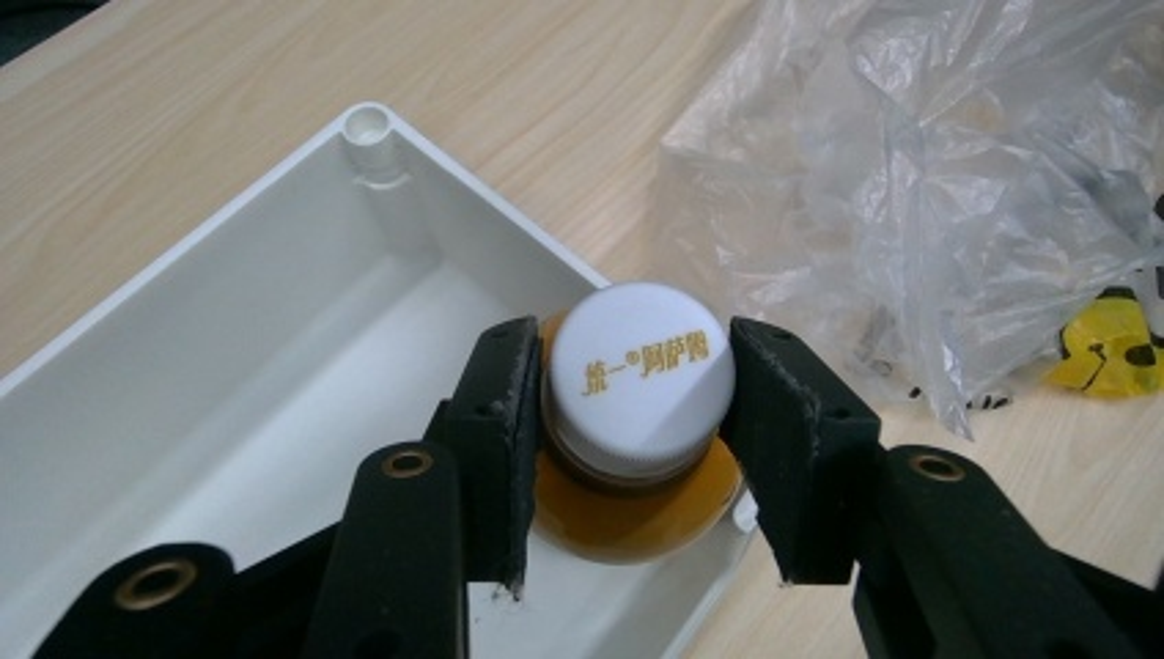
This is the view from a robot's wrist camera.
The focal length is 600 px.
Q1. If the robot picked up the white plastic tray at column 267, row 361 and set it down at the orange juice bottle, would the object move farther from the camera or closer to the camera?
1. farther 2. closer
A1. 2.

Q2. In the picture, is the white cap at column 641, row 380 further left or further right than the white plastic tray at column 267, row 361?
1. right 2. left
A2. 1.

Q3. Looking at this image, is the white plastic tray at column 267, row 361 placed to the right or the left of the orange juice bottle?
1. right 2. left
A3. 2.

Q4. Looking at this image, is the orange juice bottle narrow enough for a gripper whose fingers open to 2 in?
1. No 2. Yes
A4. 2.

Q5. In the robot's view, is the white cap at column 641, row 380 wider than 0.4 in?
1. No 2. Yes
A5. 2.

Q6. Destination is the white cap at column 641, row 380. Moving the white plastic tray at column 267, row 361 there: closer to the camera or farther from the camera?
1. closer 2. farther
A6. 1.

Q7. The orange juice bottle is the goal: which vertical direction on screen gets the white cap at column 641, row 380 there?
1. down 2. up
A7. 1.

